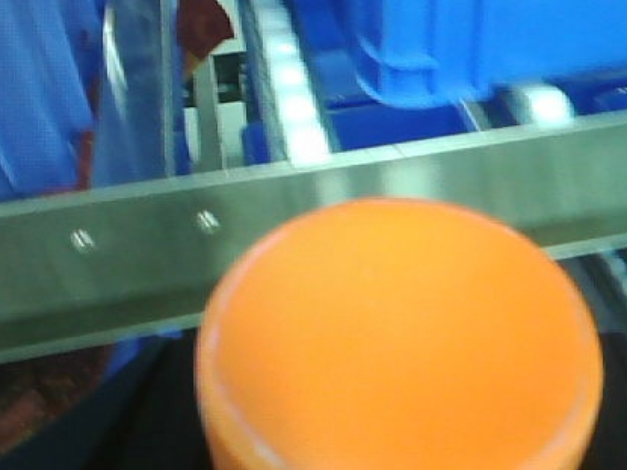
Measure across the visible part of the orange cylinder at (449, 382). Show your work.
Physical size ≈ 4.5 cm
Edge pixels: (195, 382), (602, 382)
Apparent size = 602 - 195 = 407 px
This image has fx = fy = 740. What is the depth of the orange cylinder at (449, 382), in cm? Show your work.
Depth = focal length · physical size / apparent size = 740 · 4.5 / 407 = 8.2 cm
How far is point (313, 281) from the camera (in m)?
0.09
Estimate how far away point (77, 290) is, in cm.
35.7
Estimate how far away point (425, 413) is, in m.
0.08
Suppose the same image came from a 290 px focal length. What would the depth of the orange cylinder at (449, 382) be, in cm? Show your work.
Depth = focal length · physical size / apparent size = 290 · 4.5 / 407 = 3.2 cm
